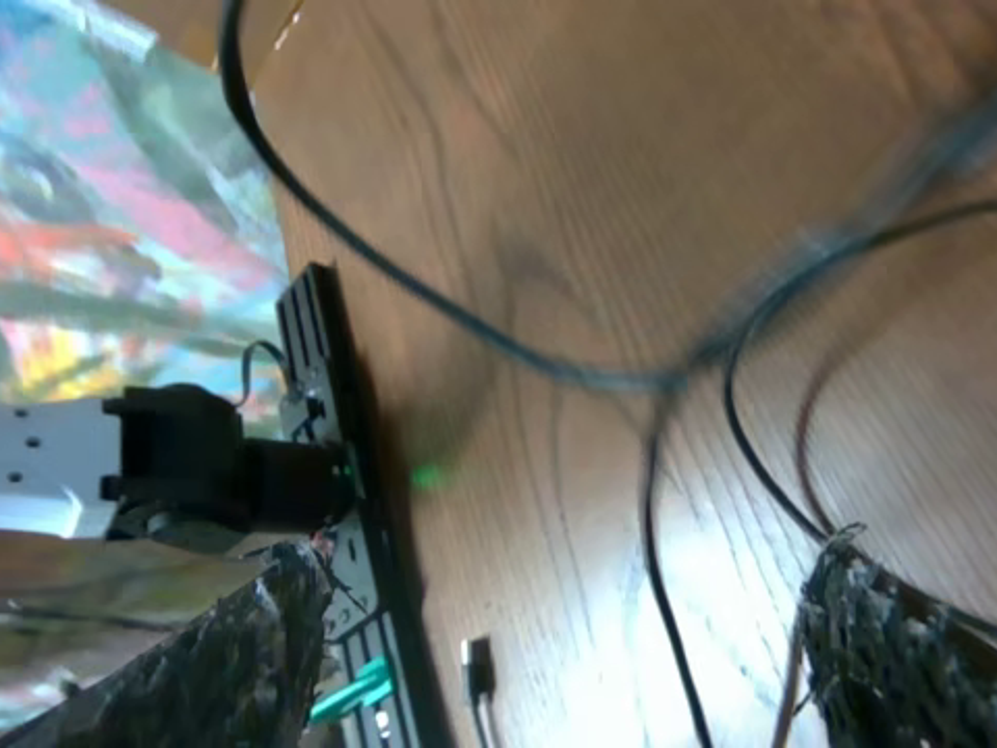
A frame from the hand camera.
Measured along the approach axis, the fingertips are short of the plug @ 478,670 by 21 cm.
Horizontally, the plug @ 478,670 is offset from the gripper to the left.
